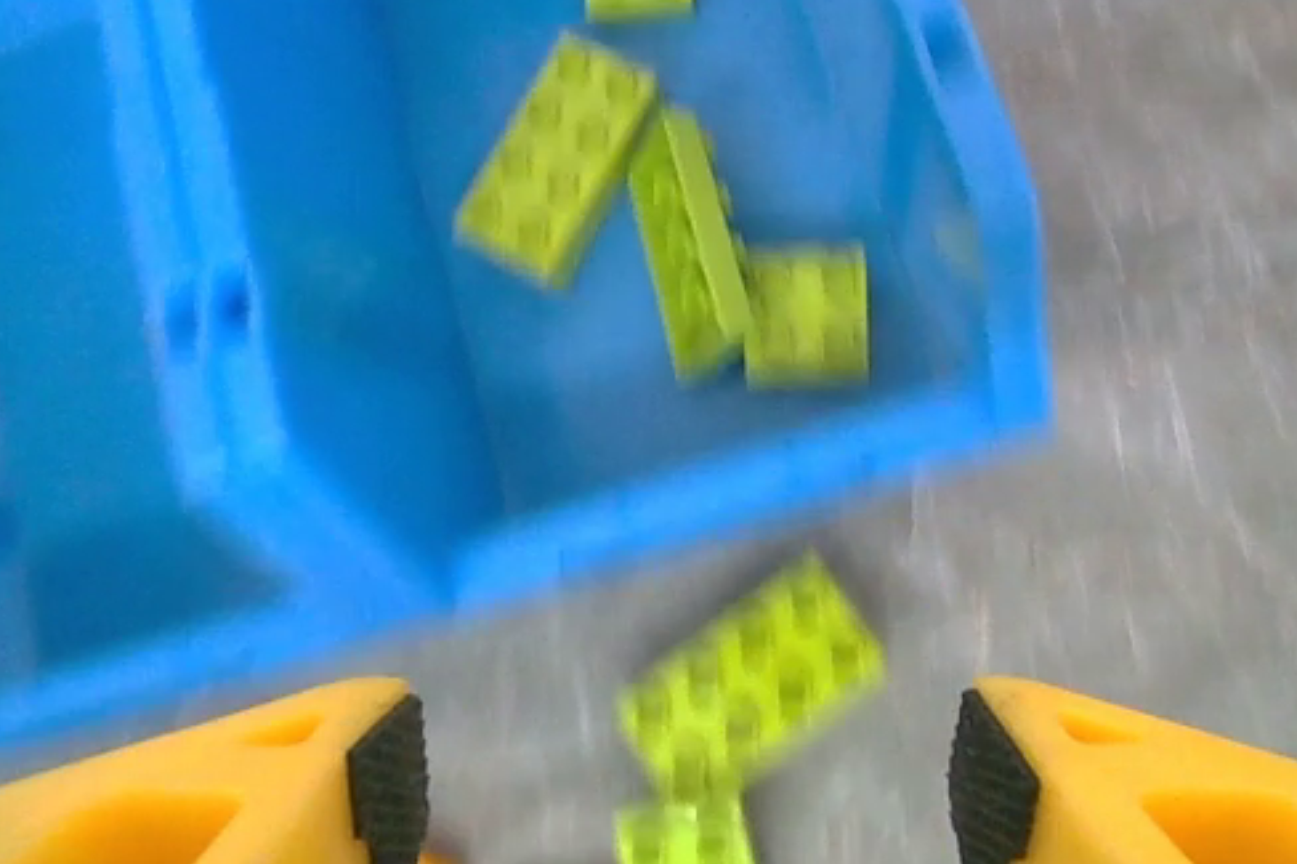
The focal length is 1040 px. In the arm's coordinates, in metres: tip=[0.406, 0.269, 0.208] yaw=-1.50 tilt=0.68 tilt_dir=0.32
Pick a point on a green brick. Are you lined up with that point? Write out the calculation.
Green brick: pixel (772, 673)
Where the gripper would land if lowered vertically: (819, 610)
Offset right in the picture ≈ -0.012 m
Offset up in the picture ≈ -0.016 m
Picture right, in the arm's axes = (cos(yaw), sin(yaw)) = (cos(-1.50), sin(-1.50)) = (0.071, -0.997)
Picture up, in the arm's axes = (-sin(yaw), cos(yaw)) = (0.997, 0.071)
Move = offset right × picture right + offset up × picture up = -0.012 × (0.071, -0.997) + (-0.016) × (0.997, 0.071) = (-0.017, 0.011) m
Target = tip + move = (0.406, 0.269) + (-0.017, 0.011) = (0.389, 0.280) m
Length of the move = √((-0.017)² + 0.011²) = 0.02025 m
Lined up (within 0.02 m)? 0.02025 ≥ 0.02, so no
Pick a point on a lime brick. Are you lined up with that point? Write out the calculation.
Lime brick: pixel (809, 341)
Where the gripper would land if lowered vertically: (819, 610)
Offset right in the picture ≈ 0.000 m
Offset up in the picture ≈ 0.067 m
Picture right, in the arm's axes = (cos(yaw), sin(yaw)) = (cos(-1.50), sin(-1.50)) = (0.071, -0.997)
Picture up, in the arm's axes = (-sin(yaw), cos(yaw)) = (0.997, 0.071)
Move = offset right × picture right + offset up × picture up = 0.000 × (0.071, -0.997) + 0.067 × (0.997, 0.071) = (0.067, 0.005) m
Target = tip + move = (0.406, 0.269) + (0.067, 0.005) = (0.473, 0.274) m
Length of the move = √(0.067² + 0.005²) = 0.067 m
Lined up (within 0.02 m)? 0.067 ≥ 0.02, so no
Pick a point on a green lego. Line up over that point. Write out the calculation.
Green lego: pixel (535, 203)
Where the gripper would land if lowered vertically: (819, 610)
Offset right in the picture ≈ -0.075 m
Offset up in the picture ≈ 0.108 m
Picture right, in the arm's axes = (cos(yaw), sin(yaw)) = (cos(-1.50), sin(-1.50)) = (0.071, -0.997)
Picture up, in the arm's axes = (-sin(yaw), cos(yaw)) = (0.997, 0.071)
Move = offset right × picture right + offset up × picture up = -0.075 × (0.071, -0.997) + 0.108 × (0.997, 0.071) = (0.102, 0.082) m
Target = tip + move = (0.406, 0.269) + (0.102, 0.082) = (0.508, 0.351) m
Length of the move = √(0.102² + 0.082²) = 0.131 m
Lined up before the move (within 0.02 m)? 0.131 ≥ 0.02, so no
